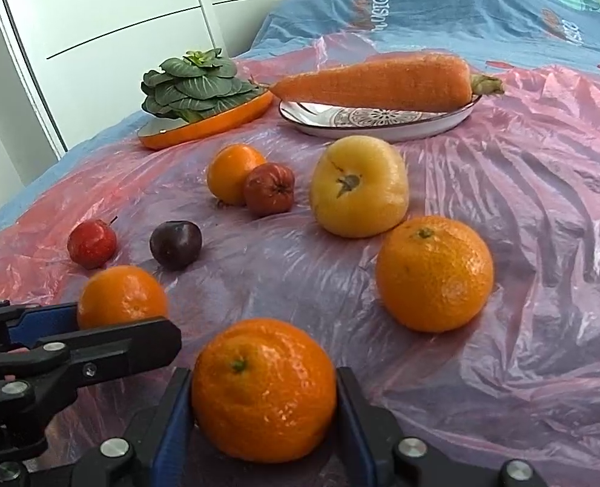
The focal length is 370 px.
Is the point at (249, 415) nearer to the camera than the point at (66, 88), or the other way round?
That would be the point at (249, 415).
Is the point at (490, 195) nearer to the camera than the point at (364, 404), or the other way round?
That would be the point at (364, 404).
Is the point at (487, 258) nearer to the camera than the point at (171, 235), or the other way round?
That would be the point at (487, 258).
